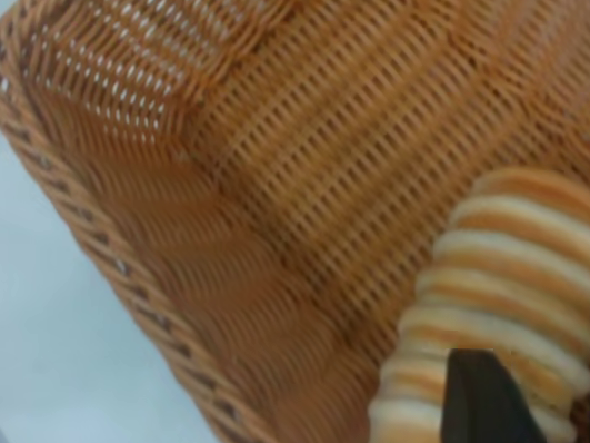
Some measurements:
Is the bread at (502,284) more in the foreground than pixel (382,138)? Yes.
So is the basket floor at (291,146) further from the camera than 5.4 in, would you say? Yes.
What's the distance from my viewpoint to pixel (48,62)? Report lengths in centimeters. Approximately 28.0 cm.
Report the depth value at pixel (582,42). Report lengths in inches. Approximately 10.0 in.
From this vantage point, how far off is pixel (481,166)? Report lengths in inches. Approximately 11.5 in.
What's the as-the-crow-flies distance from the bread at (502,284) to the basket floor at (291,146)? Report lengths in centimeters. Approximately 12.5 cm.
